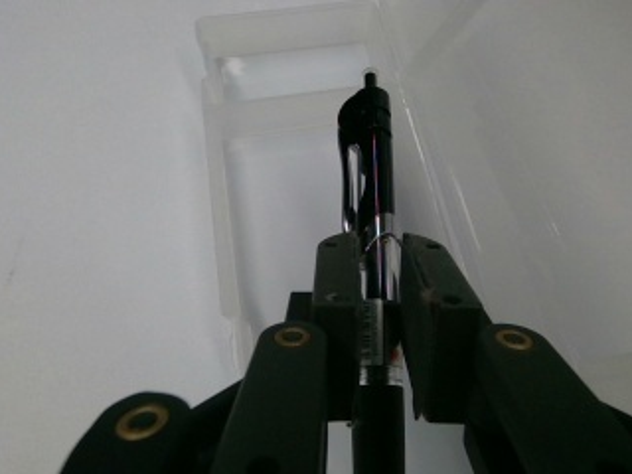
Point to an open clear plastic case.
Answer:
(307, 188)

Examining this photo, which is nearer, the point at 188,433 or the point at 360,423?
the point at 188,433

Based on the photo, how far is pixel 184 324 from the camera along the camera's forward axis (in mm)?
143

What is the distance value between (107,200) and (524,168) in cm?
15.8

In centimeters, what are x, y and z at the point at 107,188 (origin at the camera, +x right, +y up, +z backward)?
(-7.7, 1.8, -16.2)

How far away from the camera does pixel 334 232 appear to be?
0.155 m

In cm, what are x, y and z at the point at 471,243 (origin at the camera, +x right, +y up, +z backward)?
(5.6, -0.3, -15.2)

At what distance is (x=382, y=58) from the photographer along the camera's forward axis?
7.21 inches

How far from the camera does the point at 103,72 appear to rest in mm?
181

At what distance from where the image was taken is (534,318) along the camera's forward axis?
0.467 ft

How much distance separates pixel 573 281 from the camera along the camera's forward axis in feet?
0.483

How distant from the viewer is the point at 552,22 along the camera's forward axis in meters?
0.191

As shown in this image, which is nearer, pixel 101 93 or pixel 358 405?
pixel 358 405

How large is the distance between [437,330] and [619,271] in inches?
4.65

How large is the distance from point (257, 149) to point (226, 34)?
56 mm

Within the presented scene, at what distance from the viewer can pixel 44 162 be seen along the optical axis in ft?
0.543

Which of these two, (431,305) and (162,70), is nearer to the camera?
(431,305)

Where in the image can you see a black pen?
(374,188)

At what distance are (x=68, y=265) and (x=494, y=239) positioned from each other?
15.0 cm
